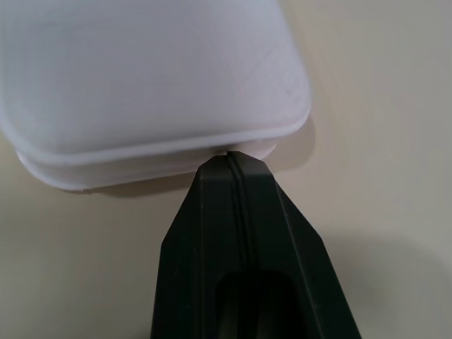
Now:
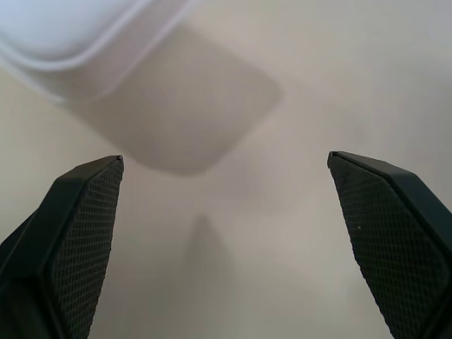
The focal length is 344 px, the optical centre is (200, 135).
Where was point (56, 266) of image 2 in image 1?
on the gripper
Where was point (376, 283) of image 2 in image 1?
on the gripper
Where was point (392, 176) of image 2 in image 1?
on the gripper
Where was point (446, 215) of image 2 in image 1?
on the gripper
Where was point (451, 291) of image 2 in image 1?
on the gripper
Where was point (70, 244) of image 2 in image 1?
on the gripper
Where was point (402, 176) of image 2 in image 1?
on the gripper
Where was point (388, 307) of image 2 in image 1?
on the gripper
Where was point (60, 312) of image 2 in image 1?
on the gripper
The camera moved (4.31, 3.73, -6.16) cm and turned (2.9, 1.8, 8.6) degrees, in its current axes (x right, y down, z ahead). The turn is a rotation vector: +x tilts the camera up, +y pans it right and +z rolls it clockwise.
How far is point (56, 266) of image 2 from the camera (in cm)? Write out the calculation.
Match in image 1: it moves with the camera, so can't triangulate
Depth by eye ≈ 5.9 cm
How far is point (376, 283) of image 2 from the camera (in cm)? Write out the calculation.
Match in image 1: it moves with the camera, so can't triangulate
Depth by eye ≈ 7.6 cm
